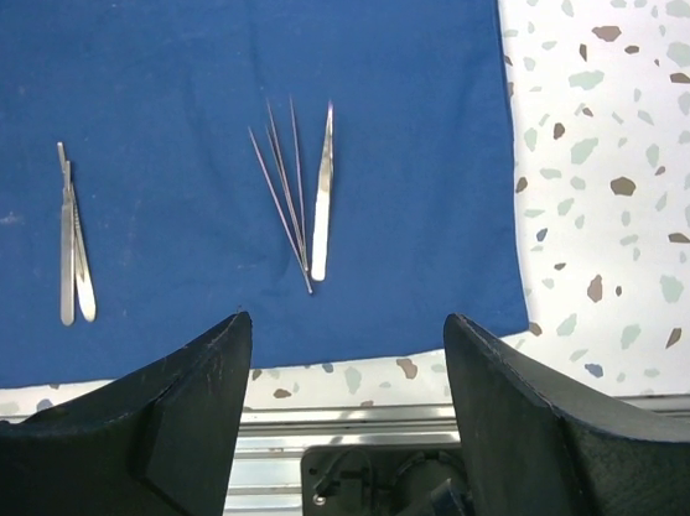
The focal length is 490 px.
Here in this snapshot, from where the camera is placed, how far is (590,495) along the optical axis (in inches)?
2.30

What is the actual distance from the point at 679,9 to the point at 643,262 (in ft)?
0.624

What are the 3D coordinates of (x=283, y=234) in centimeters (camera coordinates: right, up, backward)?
(-4.6, 1.8, -36.8)

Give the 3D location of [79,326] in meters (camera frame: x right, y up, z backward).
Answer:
(-0.206, -0.053, -0.378)

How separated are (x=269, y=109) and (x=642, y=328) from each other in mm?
332

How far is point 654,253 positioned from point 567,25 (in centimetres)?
18.5

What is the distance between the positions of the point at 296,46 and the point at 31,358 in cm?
31.6

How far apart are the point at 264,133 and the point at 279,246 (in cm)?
8.5

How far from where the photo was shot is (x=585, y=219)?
368 mm

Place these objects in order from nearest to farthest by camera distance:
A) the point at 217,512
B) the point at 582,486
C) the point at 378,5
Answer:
the point at 582,486 < the point at 217,512 < the point at 378,5

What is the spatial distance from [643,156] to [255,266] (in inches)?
12.04

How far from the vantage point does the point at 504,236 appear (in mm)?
365

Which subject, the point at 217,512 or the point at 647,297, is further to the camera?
the point at 647,297

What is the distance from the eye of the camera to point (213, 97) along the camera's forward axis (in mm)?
364

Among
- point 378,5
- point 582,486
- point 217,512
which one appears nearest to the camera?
point 582,486

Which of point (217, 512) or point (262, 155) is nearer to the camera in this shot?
point (217, 512)

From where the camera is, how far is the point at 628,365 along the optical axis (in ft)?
1.226

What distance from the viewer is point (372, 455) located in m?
0.375

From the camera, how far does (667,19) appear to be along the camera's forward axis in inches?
14.12

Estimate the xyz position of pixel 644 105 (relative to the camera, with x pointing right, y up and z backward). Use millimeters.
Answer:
(226, 115, -363)

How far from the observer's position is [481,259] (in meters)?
0.366

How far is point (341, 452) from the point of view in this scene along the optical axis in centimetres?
37.6

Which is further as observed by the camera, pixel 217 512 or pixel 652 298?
pixel 652 298
